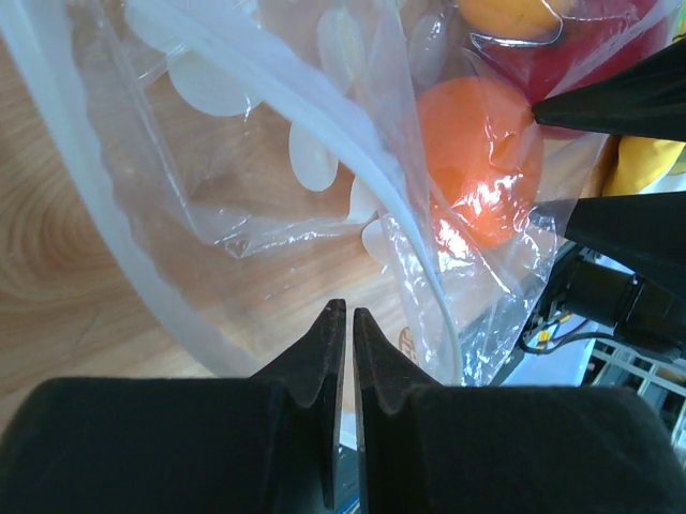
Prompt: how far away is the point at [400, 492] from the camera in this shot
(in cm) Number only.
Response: 4.6

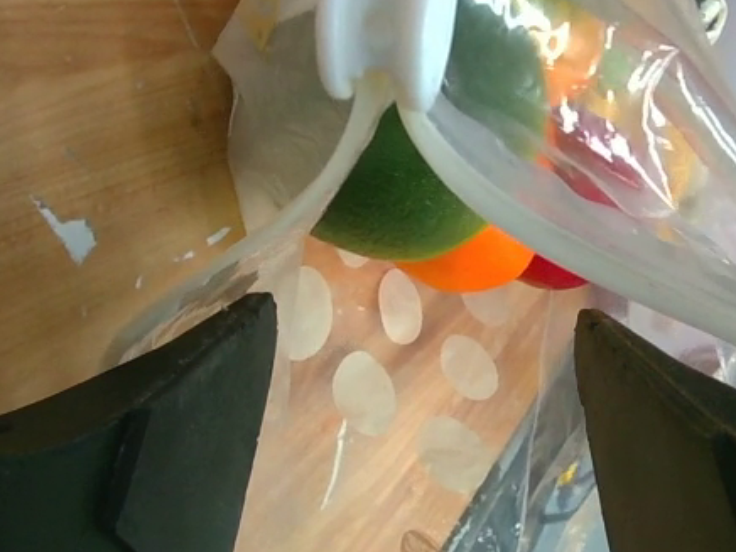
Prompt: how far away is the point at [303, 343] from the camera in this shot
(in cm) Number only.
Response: 21.8

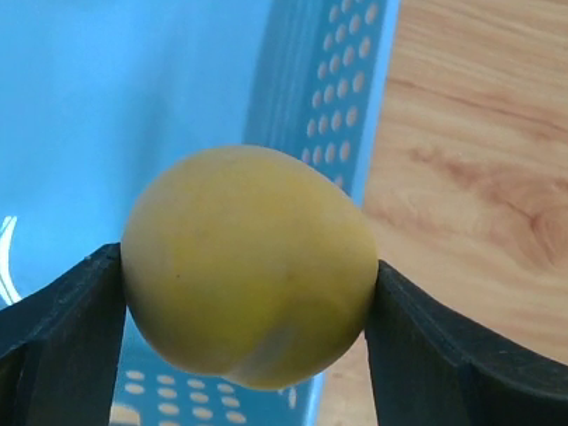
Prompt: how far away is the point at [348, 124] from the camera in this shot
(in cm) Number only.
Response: 23.0

